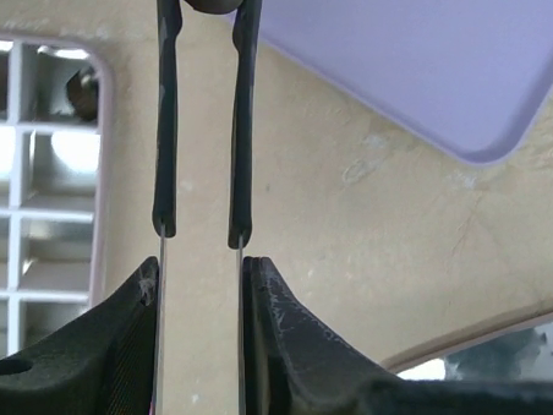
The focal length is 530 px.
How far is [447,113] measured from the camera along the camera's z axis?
14.29 inches

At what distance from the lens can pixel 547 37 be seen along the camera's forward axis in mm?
366

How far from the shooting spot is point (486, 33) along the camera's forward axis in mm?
356

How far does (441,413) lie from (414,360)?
38.8cm

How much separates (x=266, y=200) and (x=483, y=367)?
0.212m

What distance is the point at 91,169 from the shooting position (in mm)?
320

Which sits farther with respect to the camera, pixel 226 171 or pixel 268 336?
pixel 226 171

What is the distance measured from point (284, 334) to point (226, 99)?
10.10 inches

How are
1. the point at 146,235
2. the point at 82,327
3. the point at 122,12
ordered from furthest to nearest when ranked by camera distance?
the point at 146,235
the point at 122,12
the point at 82,327

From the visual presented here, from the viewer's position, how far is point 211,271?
1.166ft

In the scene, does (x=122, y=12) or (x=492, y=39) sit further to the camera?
(x=492, y=39)

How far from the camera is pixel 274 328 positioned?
0.097 meters

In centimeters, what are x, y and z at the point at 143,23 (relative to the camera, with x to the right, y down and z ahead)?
(-8.2, -11.2, 31.1)

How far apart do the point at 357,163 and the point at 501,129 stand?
0.345ft

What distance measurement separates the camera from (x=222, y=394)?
37.7 cm

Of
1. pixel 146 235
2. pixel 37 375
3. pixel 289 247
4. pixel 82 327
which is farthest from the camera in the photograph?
pixel 289 247

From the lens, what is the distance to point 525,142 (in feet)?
1.257

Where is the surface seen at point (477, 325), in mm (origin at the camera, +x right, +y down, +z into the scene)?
(149, 87, 408)

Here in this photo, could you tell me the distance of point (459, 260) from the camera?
1.288ft

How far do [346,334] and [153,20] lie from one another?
9.93 inches

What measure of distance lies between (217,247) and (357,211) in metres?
0.100

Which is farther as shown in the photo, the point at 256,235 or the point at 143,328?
the point at 256,235

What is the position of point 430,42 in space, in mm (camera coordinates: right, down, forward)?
(101, -110, 350)
